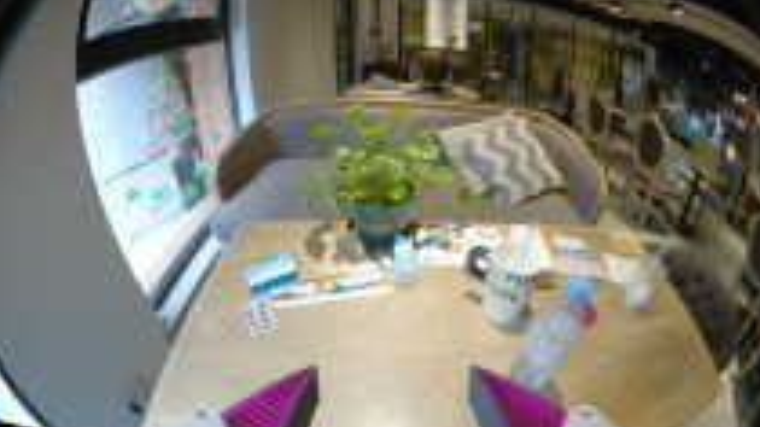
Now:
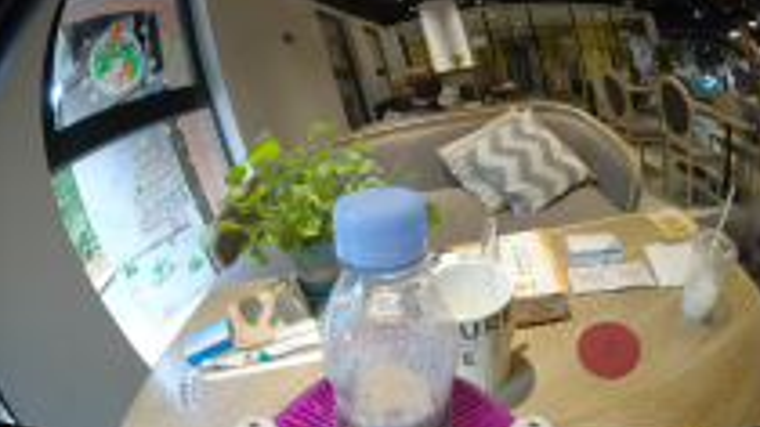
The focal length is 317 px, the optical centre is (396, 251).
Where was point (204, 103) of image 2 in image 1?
[221, 36]
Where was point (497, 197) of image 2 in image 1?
[483, 184]
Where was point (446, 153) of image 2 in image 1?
[445, 136]
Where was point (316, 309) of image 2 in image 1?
[373, 253]
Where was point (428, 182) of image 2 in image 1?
hidden
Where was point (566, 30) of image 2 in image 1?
[562, 36]
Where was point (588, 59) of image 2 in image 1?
[576, 70]
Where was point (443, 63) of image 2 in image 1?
[437, 40]
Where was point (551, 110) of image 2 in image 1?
[542, 122]
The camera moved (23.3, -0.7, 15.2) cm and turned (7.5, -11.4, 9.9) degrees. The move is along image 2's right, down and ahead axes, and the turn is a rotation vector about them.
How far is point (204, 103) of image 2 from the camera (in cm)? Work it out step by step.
In image 1: (221, 36)
Lens distortion: too large to triangulate
Depth: about 143.4 cm
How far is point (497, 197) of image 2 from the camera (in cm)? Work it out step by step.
In image 1: (483, 184)
Lens distortion: small
Corrected for the turn = (483, 184) rotated by (-7.5, 11.4, -9.9) degrees = (542, 203)
Disparity in x = 542 - 497 = 45 px
Pixels from centre = 542 - 396 = 146 px
Depth = (focal length * move right - pixels from centre * move ahead) / disparity = (317 * 23.3 - 146 * 15.2) / 45 = (7386.1 - 2219.2) / 45 = 5166.9 / 45 = 114.8 cm
